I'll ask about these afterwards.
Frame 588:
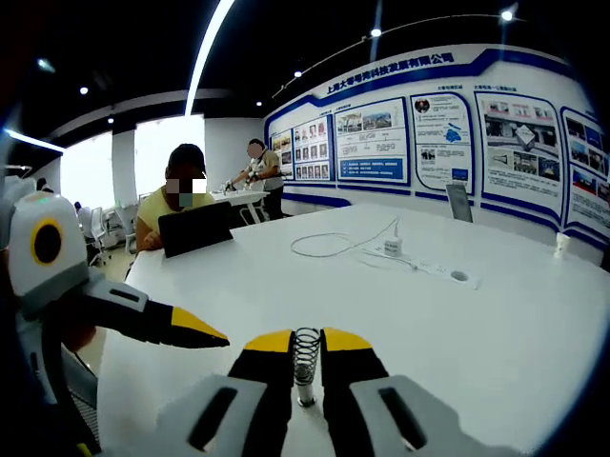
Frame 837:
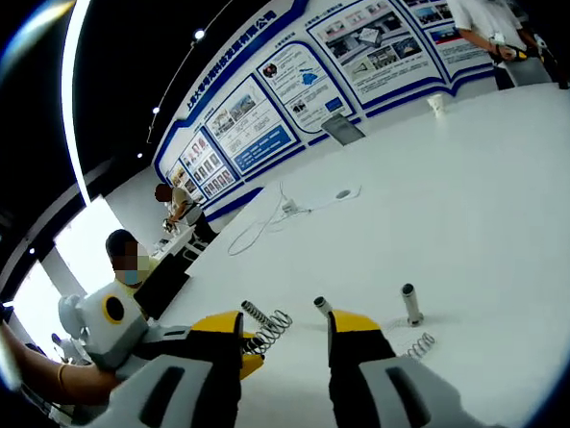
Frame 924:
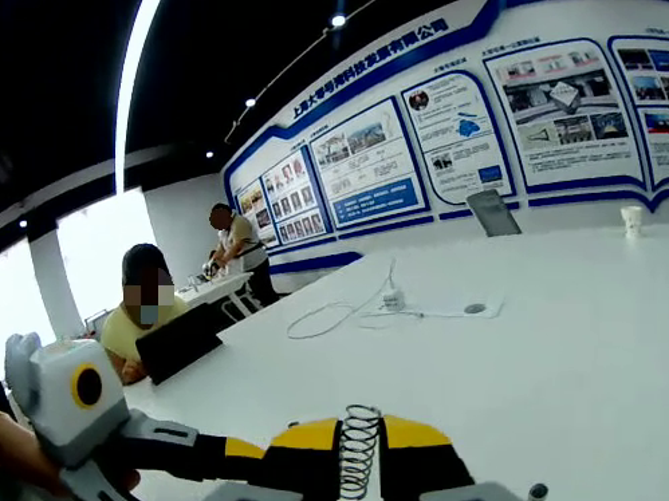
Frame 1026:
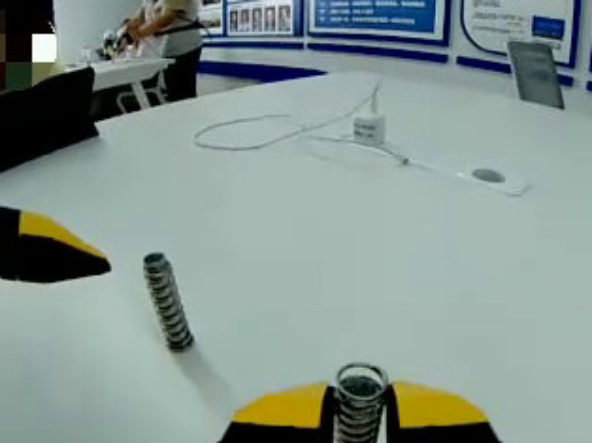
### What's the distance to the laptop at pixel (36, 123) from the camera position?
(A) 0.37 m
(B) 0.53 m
B

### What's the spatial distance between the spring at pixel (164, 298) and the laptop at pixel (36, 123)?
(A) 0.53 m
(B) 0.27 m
A

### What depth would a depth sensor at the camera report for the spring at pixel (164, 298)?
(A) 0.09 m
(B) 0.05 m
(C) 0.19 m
C

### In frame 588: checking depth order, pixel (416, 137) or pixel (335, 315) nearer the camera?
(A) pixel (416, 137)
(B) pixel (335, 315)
B

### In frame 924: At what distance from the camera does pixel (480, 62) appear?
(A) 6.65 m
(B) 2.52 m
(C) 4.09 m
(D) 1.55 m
D

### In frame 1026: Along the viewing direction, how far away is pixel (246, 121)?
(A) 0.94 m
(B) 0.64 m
B

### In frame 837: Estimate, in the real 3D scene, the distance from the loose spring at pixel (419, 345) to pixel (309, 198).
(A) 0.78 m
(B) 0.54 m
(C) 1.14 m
B

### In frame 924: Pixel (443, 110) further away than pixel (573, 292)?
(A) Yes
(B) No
A

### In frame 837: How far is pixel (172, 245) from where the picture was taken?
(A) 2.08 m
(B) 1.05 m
A

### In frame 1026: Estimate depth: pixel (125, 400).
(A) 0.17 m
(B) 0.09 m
A

